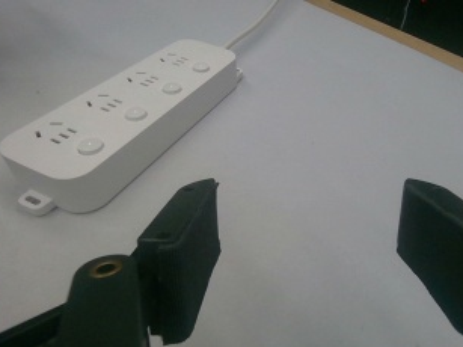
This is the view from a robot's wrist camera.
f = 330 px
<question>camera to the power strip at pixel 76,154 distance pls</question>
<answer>Roughly 20.3cm.</answer>
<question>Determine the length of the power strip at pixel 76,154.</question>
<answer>Roughly 20.0cm.</answer>
